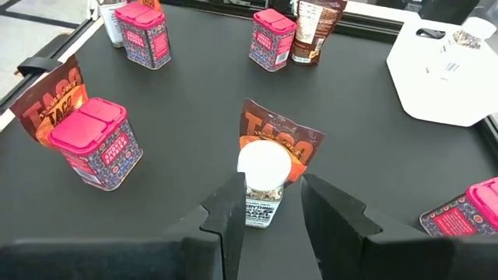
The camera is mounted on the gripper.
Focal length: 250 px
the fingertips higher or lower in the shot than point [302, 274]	Higher
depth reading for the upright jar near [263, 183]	20 centimetres
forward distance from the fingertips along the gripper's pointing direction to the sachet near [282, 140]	12 centimetres
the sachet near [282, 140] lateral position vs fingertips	Right: 2 centimetres
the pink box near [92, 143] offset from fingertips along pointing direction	12 centimetres
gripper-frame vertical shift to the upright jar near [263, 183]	Down: 5 centimetres
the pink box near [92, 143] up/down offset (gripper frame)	Down: 3 centimetres
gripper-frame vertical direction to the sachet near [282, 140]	Down
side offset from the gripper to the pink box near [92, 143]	Left: 16 centimetres
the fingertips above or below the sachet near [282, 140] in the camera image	Below
